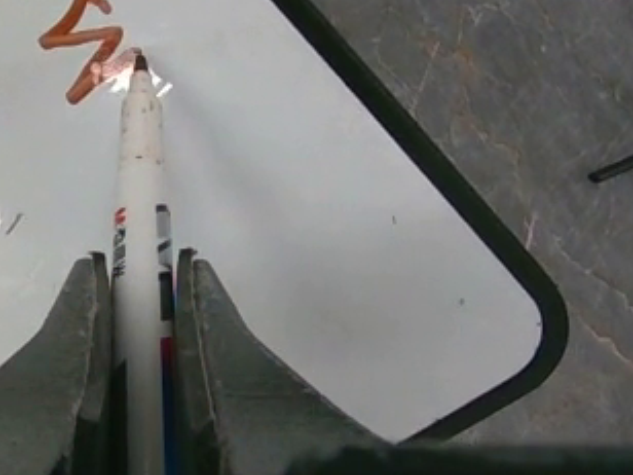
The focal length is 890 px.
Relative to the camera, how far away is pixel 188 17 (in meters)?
0.175

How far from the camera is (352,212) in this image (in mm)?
198

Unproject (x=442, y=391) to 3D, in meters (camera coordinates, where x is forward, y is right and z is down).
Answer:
(0.220, 0.028, 0.036)

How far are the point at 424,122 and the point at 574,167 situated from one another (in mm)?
84

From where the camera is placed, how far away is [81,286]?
0.117 m

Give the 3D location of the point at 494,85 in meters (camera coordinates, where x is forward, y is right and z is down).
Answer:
(0.407, 0.076, -0.068)

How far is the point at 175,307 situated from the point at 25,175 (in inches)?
3.73

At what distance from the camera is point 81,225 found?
0.656 feet

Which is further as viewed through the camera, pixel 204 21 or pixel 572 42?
pixel 572 42

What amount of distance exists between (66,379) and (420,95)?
315 millimetres

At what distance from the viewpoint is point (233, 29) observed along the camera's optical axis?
17.7 centimetres

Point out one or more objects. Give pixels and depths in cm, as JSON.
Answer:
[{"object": "white marker", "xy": [138, 175], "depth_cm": 14.9}]

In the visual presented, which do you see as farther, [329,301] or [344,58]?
[329,301]

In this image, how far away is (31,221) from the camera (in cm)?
20.0

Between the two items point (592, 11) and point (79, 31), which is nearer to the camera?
point (79, 31)

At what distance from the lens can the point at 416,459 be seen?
3.5 centimetres

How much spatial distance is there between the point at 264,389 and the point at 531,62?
13.99 inches

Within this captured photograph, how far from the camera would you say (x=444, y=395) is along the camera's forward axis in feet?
0.723
